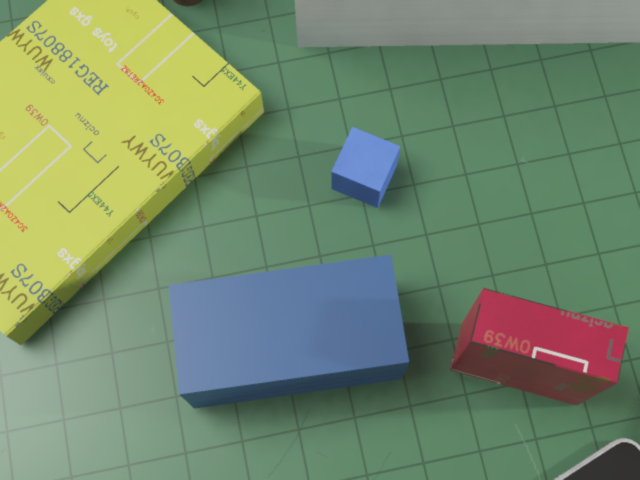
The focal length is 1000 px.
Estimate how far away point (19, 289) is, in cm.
54.7
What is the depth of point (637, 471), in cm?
53.5
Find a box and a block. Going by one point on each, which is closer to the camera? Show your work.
Box: pixel (539, 348), depth ~ 47.7 cm
Block: pixel (365, 167), depth ~ 56.4 cm
Comparison: 47.7 < 56.4
Closer: box
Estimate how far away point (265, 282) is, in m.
0.517
